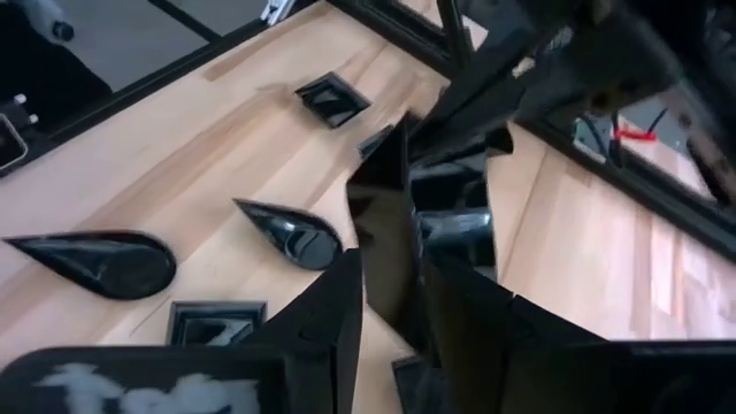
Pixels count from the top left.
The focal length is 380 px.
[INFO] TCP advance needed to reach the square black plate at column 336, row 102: 32.1 centimeters
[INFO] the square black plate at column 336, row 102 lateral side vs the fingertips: left
